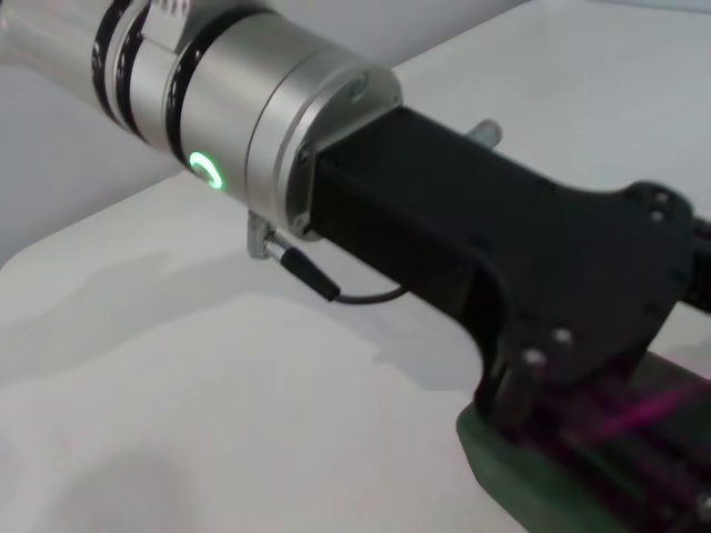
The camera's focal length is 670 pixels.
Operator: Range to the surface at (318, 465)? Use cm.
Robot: 27.8 cm
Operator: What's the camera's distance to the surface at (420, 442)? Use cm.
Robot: 26.9 cm
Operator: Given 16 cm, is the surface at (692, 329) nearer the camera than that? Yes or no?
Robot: No
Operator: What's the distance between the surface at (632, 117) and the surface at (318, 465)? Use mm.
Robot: 281 mm
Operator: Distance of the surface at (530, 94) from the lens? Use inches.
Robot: 18.9 in
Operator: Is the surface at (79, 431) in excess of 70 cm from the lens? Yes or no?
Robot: No
